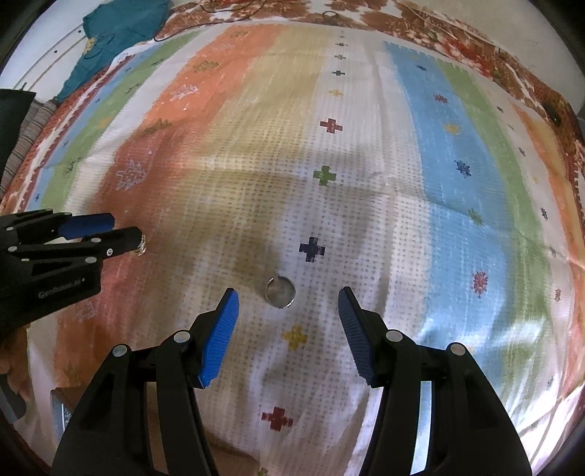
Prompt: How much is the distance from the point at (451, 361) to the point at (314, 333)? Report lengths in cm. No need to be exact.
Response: Approximately 8 centimetres

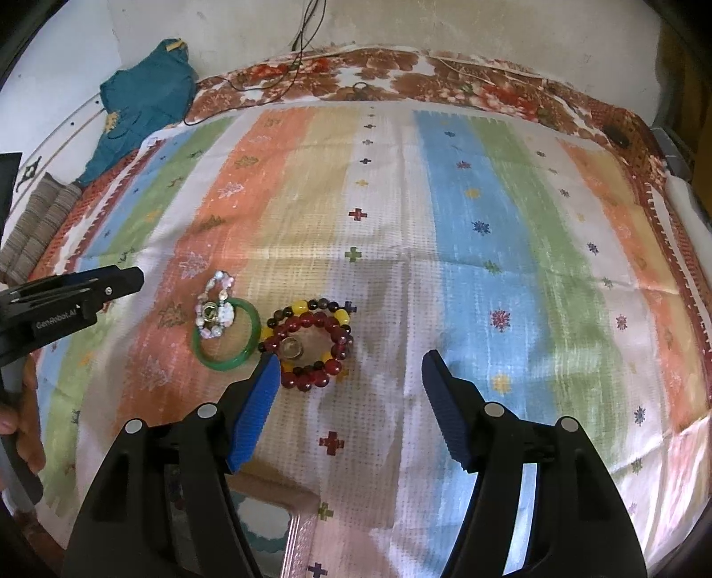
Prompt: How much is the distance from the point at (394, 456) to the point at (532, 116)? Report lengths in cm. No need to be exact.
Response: Approximately 74 centimetres

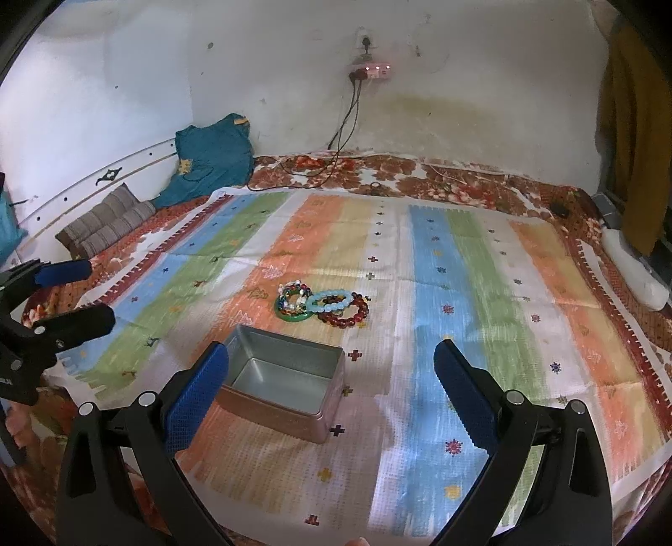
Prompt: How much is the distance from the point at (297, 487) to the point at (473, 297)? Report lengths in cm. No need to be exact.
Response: Approximately 42 centimetres

